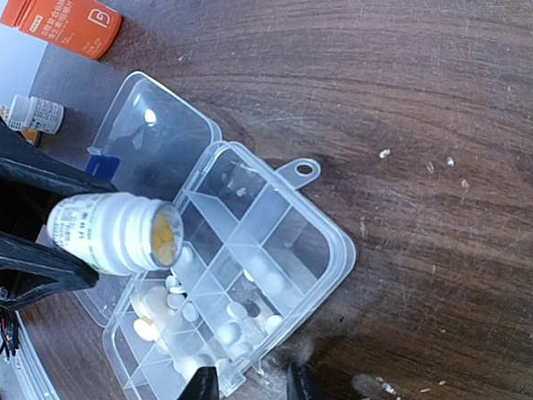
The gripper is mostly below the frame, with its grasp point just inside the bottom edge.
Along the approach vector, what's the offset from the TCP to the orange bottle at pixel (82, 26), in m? roughly 0.187 metres
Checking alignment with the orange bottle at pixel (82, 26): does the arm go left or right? left
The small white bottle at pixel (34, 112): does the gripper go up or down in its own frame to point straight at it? up
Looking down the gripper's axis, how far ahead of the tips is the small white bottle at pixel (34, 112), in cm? roughly 21.2 centimetres
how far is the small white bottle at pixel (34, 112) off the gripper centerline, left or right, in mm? left: 222 millimetres
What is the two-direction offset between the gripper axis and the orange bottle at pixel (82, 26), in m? left: 0.143 metres, then up: 0.153 metres
